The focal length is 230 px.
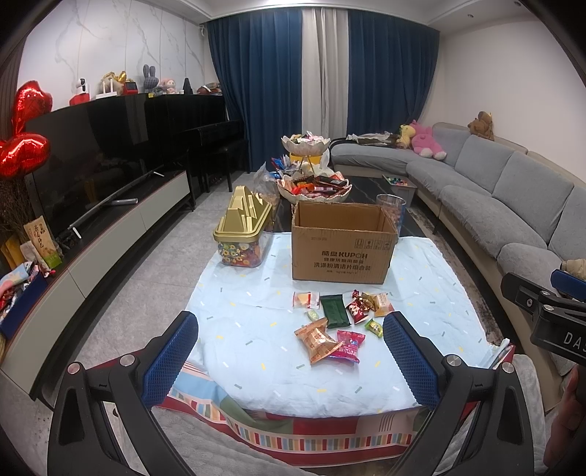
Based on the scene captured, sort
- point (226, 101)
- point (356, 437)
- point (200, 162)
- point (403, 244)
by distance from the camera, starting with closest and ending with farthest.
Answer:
point (356, 437), point (403, 244), point (200, 162), point (226, 101)

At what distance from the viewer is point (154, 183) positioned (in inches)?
56.71

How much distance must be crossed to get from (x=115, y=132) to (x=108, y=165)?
0.807 feet

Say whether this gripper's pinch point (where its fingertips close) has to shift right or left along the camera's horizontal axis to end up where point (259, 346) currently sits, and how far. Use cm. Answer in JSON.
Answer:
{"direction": "left", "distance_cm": 5.9}

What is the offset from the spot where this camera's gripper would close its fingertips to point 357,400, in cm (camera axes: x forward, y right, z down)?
(16.9, 11.2, 21.7)

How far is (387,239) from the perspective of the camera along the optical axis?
1.478 feet

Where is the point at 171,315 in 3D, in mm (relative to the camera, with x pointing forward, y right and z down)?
(955, -580, 322)

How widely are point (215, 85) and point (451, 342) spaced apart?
3181mm

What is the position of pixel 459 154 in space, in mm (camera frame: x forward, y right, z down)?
(1689, 1754, -978)

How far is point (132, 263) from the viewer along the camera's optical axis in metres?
1.207

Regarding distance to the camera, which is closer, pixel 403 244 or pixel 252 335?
pixel 252 335

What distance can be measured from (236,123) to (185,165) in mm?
1030

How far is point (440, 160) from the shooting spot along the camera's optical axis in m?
1.951

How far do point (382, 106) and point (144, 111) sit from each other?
2.643 meters

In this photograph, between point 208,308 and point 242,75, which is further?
point 242,75

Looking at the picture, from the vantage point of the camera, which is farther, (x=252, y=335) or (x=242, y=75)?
(x=242, y=75)

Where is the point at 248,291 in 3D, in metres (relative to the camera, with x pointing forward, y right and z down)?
(0.525, -0.100, 0.101)

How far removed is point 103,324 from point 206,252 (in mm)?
797

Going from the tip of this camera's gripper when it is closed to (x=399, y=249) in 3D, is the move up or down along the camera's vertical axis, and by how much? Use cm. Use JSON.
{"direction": "up", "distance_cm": 3.4}

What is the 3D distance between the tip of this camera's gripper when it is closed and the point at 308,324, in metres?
0.309

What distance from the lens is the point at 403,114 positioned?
2256 mm

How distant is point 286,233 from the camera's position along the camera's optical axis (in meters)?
0.732

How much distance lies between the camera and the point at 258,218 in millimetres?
592

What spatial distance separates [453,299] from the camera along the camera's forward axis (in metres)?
0.461

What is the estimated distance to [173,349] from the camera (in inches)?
3.12

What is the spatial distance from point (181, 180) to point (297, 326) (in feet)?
5.415

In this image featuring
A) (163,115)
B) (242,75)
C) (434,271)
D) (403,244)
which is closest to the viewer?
(434,271)
